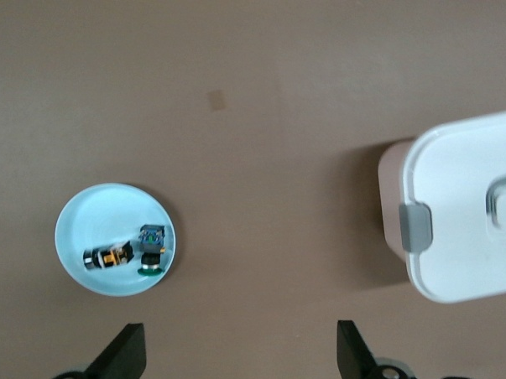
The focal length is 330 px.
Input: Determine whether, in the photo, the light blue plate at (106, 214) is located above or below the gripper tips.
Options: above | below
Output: above
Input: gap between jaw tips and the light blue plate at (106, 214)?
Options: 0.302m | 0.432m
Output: 0.432m
